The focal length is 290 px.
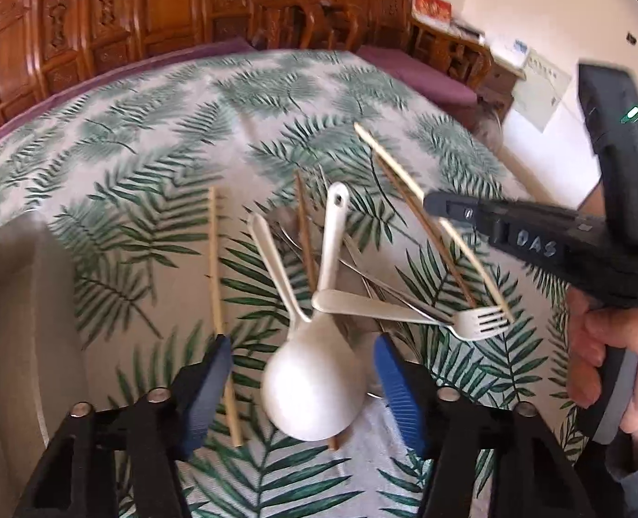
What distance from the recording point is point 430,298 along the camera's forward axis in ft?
0.658

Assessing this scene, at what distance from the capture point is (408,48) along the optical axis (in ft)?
3.709

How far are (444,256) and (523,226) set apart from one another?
0.126m

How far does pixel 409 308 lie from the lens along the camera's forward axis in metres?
0.189

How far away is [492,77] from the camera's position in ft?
3.344

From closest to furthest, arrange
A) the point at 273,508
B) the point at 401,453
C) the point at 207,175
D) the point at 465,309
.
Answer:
the point at 273,508 → the point at 401,453 → the point at 465,309 → the point at 207,175

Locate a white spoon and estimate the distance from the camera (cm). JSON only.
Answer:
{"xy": [314, 392], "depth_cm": 12.7}

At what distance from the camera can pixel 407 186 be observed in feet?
0.885

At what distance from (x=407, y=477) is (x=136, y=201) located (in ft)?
0.947

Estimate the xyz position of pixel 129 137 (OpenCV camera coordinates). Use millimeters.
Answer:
(-221, -146, 259)

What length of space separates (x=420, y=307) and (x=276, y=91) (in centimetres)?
34.8

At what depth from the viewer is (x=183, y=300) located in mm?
168

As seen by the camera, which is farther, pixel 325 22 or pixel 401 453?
pixel 325 22

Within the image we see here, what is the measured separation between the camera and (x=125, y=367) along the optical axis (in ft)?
0.444

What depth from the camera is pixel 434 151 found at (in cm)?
32.8

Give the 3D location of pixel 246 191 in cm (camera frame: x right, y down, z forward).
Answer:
(-6.0, -5.7, 23.0)

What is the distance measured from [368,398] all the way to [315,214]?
0.143 m

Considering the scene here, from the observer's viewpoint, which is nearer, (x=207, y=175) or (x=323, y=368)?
(x=323, y=368)
